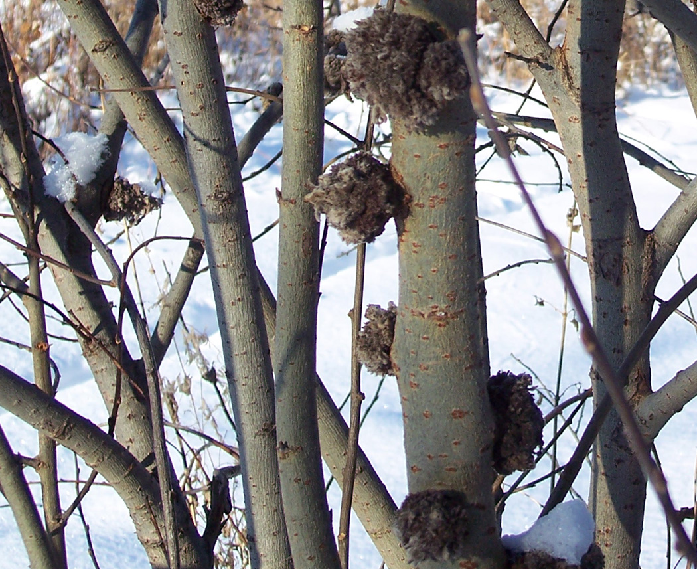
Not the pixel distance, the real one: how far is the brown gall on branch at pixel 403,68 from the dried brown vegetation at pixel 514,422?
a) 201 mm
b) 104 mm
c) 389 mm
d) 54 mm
a
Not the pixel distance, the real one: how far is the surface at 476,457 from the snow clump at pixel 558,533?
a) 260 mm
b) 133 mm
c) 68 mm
c
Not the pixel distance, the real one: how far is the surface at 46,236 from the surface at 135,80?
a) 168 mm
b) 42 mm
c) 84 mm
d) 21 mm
a
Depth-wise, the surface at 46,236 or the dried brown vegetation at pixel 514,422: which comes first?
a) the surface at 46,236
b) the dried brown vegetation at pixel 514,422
b
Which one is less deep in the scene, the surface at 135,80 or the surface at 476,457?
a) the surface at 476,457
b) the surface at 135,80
a
